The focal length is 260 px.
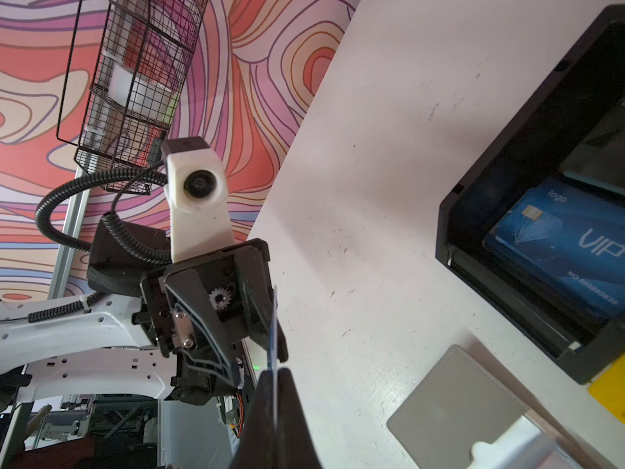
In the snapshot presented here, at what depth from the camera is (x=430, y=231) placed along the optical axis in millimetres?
316

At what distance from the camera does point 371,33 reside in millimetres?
488

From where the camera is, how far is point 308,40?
585 mm

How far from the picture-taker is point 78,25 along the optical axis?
0.389 m

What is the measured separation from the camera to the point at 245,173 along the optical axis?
0.656 metres

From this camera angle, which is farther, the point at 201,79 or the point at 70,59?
the point at 201,79

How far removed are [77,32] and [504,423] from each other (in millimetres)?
729

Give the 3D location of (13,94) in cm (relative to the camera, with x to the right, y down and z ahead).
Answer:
(-52.0, -22.8, 38.7)

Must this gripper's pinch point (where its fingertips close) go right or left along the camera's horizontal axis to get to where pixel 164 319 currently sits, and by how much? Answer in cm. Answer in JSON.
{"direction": "left", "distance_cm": 10.0}

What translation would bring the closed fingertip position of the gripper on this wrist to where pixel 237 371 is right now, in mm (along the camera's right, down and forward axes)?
(-26, 18, 41)

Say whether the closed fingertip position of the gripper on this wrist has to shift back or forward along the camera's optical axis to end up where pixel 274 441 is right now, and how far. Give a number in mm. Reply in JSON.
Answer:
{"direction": "back", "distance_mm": 31}

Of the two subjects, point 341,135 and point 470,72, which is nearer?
point 470,72

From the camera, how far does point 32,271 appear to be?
521 mm

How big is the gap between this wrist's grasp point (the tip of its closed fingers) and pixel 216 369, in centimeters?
8.1

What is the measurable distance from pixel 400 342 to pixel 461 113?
251 millimetres

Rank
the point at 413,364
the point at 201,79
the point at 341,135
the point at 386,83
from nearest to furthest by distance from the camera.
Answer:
the point at 413,364, the point at 386,83, the point at 341,135, the point at 201,79

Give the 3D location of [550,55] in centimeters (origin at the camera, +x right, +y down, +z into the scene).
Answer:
(21.7, -15.5, 27.6)

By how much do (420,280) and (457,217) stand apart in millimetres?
98

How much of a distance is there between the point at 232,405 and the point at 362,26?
0.731 meters

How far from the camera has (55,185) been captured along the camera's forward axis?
474mm

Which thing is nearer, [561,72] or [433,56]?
[561,72]

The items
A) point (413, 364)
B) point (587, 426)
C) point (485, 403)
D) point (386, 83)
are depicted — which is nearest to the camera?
point (587, 426)

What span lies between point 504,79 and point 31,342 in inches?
22.06

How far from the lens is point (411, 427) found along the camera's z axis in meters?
0.263

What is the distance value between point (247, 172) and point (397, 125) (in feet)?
1.288

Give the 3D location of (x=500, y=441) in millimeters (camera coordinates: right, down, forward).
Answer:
(142, 149, 225)

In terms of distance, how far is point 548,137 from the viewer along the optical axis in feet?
0.720
